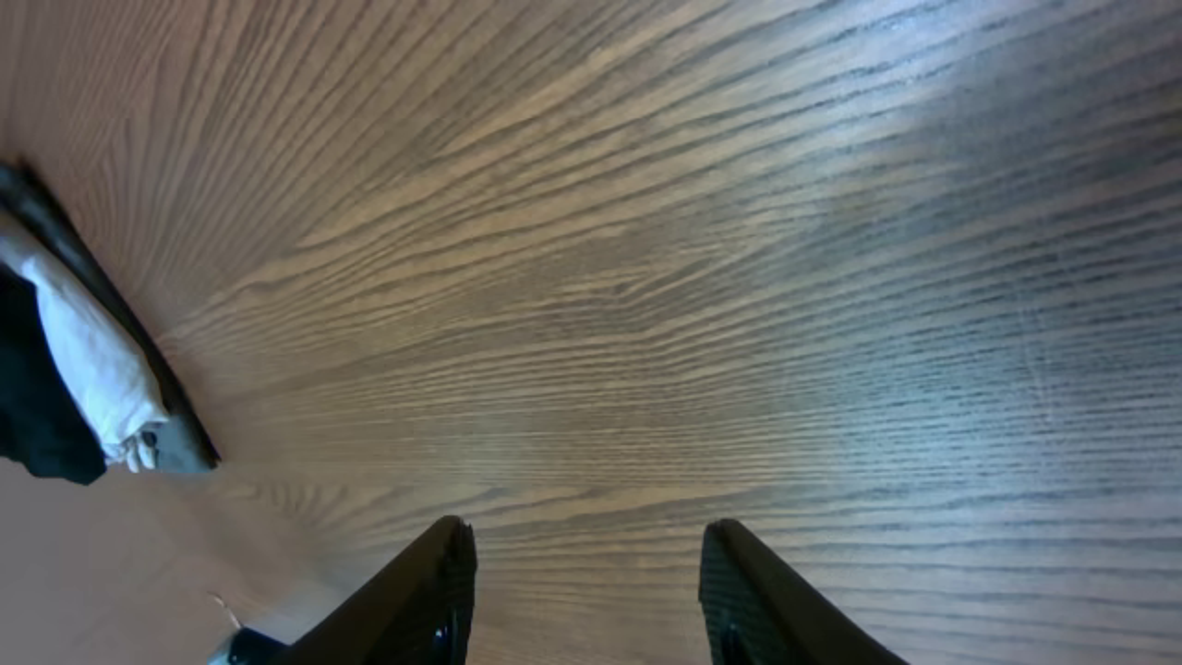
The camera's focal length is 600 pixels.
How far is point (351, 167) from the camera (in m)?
0.273
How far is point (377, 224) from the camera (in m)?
0.282
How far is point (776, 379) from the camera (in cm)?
20.1
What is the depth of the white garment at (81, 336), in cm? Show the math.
True size ≈ 5.7 cm
Opposite edges: (52, 353), (113, 320)
Size in pixels = √((113 - 52)² + (353 - 320)²) = 69 px
Depth = focal length × true size / size in pixels = 600 × 5.7 / 69 = 49.6 cm
